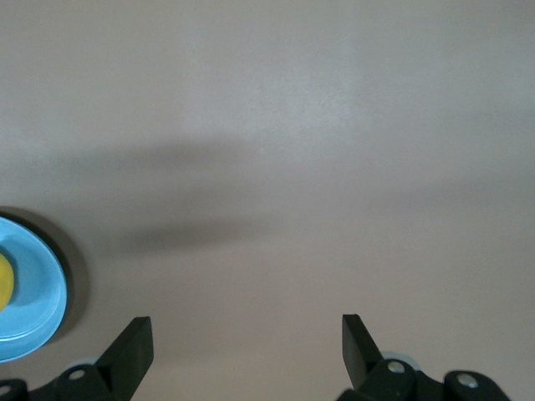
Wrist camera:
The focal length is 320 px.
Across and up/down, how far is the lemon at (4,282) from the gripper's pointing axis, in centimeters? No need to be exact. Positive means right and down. -30, 6
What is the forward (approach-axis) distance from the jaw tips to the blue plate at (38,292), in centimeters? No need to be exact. 24
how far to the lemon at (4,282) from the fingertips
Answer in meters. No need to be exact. 0.37
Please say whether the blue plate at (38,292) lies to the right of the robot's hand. No.
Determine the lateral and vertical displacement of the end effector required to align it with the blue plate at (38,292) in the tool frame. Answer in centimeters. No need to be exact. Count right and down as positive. -28, 8
